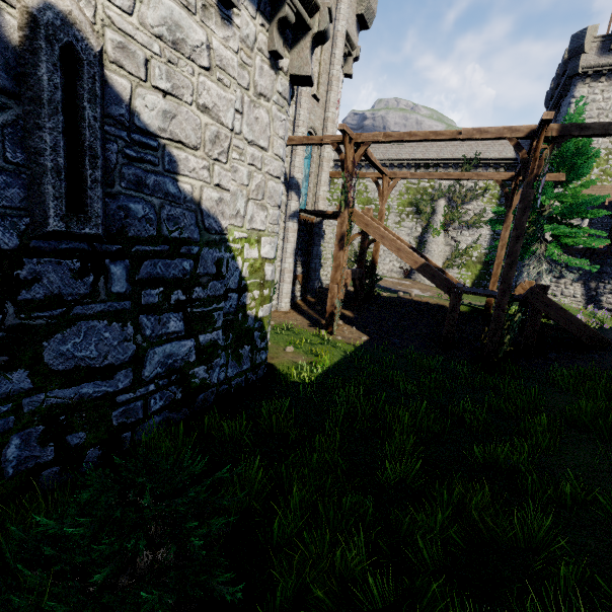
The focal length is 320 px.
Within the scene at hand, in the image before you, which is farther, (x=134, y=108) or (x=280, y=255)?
(x=280, y=255)

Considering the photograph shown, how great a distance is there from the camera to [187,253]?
5654mm

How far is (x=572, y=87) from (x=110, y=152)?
39348 mm

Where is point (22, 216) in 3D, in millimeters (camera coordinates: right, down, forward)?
(-3046, -961, 3553)

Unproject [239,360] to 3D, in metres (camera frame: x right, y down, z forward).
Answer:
(-1.54, 1.27, 7.56)

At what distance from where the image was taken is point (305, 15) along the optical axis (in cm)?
675

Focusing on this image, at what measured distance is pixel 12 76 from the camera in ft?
10.8

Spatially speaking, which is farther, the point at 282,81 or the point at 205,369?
the point at 282,81

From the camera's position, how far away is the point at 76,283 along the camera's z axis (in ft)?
13.6

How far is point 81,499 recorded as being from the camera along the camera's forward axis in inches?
132

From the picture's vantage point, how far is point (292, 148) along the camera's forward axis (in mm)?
15085

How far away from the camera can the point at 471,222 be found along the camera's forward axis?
35172 millimetres

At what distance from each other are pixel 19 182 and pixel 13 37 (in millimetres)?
1349

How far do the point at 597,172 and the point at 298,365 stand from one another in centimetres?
3428

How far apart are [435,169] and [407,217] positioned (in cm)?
573

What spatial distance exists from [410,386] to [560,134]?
28.8 feet

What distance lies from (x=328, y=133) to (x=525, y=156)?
10.1 m

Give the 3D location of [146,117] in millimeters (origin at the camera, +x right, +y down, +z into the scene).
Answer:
(-2210, -2615, 4586)

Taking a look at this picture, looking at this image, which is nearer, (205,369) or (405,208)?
(205,369)

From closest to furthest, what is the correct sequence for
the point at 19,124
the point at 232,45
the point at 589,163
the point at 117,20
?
the point at 19,124 < the point at 117,20 < the point at 232,45 < the point at 589,163

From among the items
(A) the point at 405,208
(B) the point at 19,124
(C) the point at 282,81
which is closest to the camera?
(B) the point at 19,124

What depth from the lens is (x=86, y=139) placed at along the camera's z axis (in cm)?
386

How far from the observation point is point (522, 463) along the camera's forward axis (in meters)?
5.59
